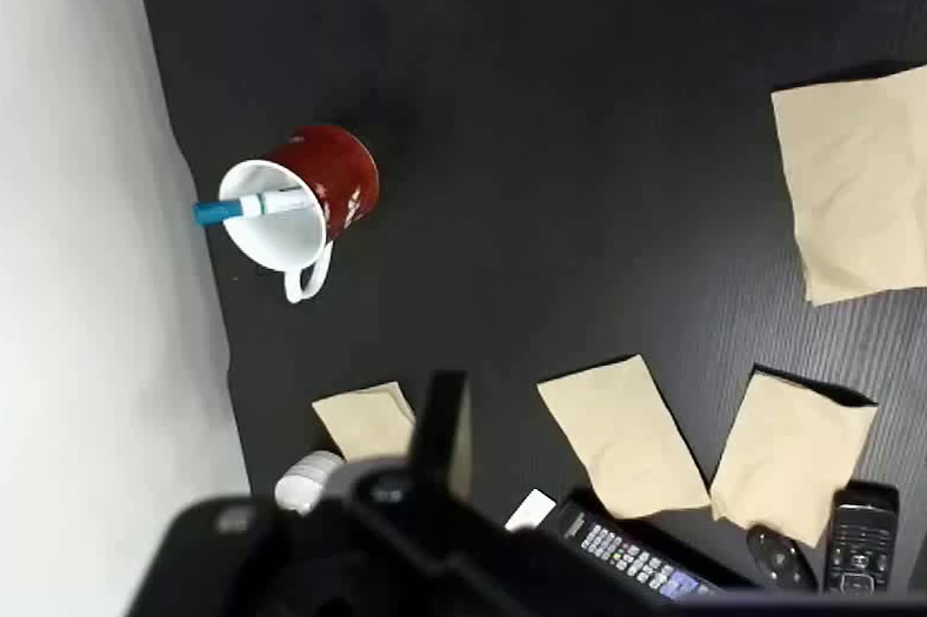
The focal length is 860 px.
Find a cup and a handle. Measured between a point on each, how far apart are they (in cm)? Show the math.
Cup: at (322, 165), depth: about 67.5 cm
Handle: at (297, 294), depth: about 74.2 cm
Offset in the image plane: about 10.8 cm
Depth offset = 74.2 - 67.5 = 6.7 cm
Distance = sqrt(offset in the image plane^2 + depth offset^2) = sqrt(10.8^2 + 6.7^2) = 12.7 cm
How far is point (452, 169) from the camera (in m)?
0.70
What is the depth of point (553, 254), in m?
0.71
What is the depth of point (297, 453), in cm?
92.2
